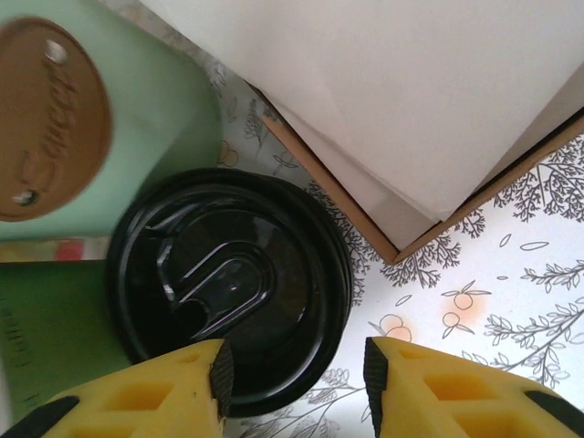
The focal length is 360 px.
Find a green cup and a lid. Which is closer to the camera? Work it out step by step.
Green cup: pixel (59, 344), depth ≈ 12.2 cm
Lid: pixel (230, 255), depth ≈ 14.7 cm
Compare the depths: 12.2 < 14.7
Answer: green cup
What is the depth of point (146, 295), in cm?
14.2
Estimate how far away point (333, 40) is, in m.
0.11
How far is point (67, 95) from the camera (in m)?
0.10
